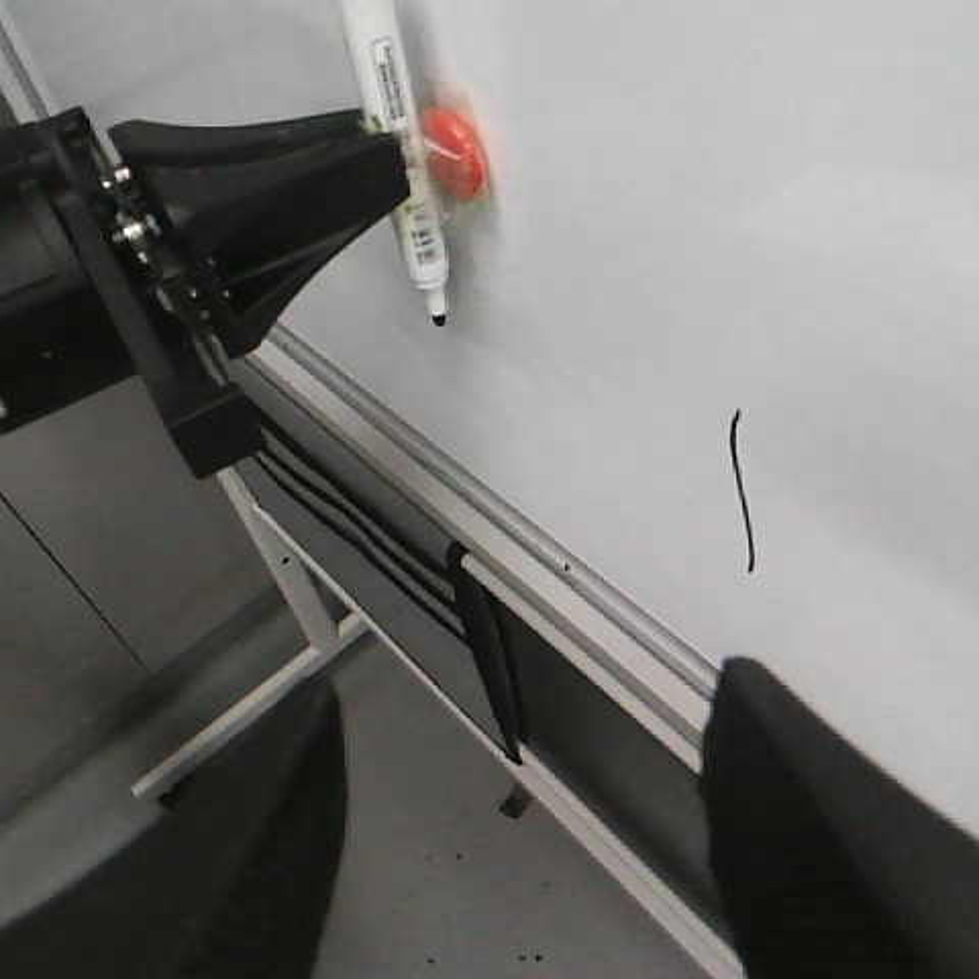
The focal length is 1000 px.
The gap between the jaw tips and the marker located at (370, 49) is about 22 cm.
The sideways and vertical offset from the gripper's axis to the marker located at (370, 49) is 4 cm left and 8 cm up.
